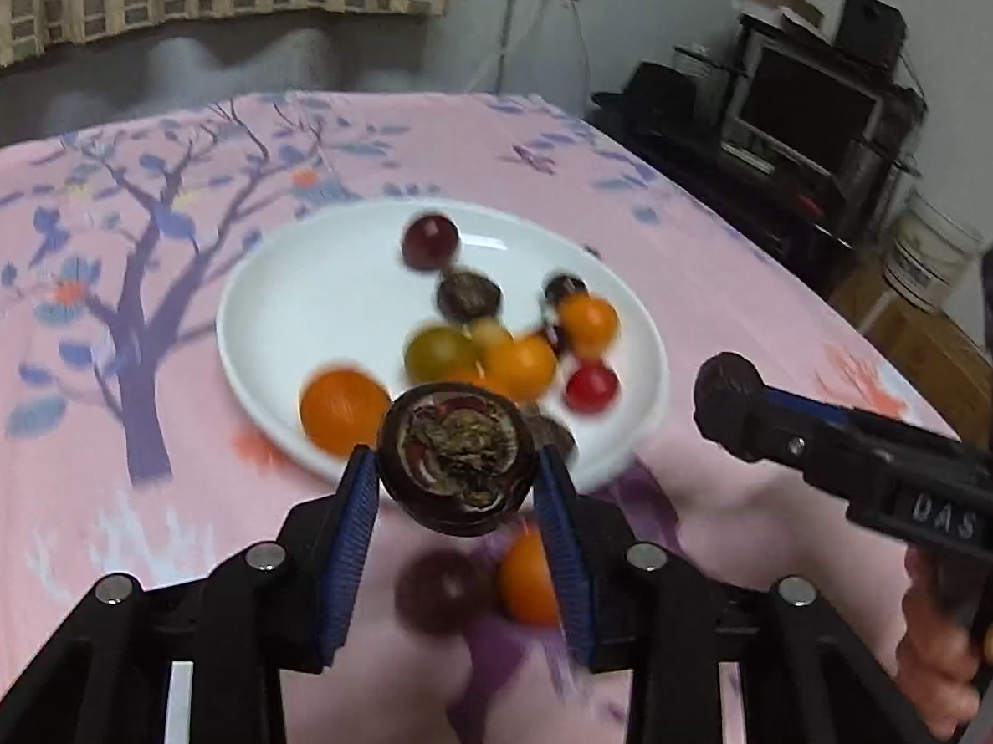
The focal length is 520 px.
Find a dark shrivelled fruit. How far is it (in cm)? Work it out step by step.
Location: (458, 458)
Endpoints: (432, 530), (480, 387)
Span in pixels = √((480 − 432)² + (530 − 387)²) = 151 px
Physical span ≈ 3.5 cm
Depth = focal length × physical span / span in pixels = 520 × 3.5 / 151 = 12.1 cm
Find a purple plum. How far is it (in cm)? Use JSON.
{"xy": [439, 592], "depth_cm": 16.7}
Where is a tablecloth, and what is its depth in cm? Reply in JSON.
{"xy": [41, 496], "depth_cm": 18.0}
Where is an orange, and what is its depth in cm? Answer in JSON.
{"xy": [525, 586], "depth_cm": 17.6}
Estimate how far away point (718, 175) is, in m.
1.042
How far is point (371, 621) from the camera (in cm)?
18.0
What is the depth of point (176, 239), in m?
0.347
